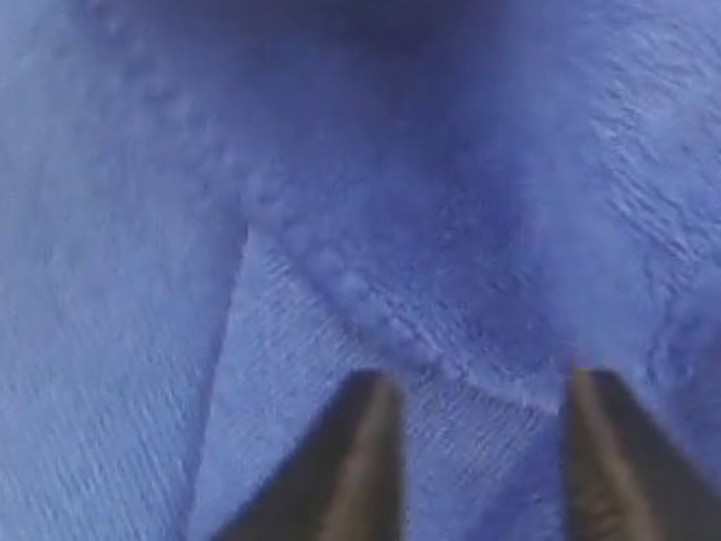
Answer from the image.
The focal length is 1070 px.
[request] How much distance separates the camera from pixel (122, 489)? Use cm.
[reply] 15.4
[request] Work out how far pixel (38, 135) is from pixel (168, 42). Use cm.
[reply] 2.5
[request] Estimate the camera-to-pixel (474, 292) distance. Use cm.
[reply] 16.3
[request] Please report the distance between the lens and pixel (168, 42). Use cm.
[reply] 14.5
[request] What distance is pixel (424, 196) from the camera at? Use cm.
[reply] 15.4
